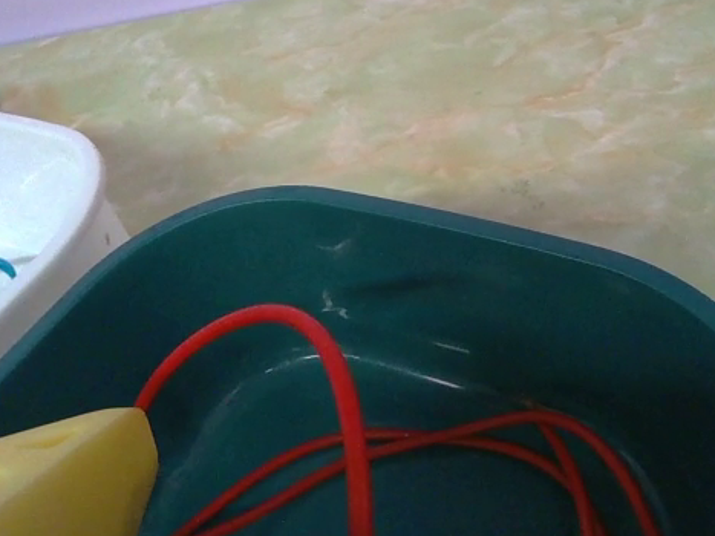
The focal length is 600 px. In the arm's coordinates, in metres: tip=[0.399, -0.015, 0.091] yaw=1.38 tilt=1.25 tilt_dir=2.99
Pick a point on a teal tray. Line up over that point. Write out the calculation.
Teal tray: pixel (556, 307)
Going straight down, the gripper lands: below the picture
Offset right in the picture ≈ 0.024 m
Offset up in the picture ≈ 0.045 m
Picture right, in the arm's axes = (cos(yaw), sin(yaw)) = (cos(1.38), sin(1.38)) = (0.190, 0.982)
Picture up, in the arm's axes = (-sin(yaw), cos(yaw)) = (-0.982, 0.190)
Move = offset right · picture right + offset up · picture up = 0.024 · (0.190, 0.982) + 0.045 · (-0.982, 0.190) = (-0.040, 0.032) m
Target = tip + move = (0.399, -0.015) + (-0.040, 0.032) = (0.359, 0.017) m
Distance to move = √((-0.040)² + 0.032²) = 0.051 m
Already lined up (within 0.02 m)? 0.051 ≥ 0.02, so no
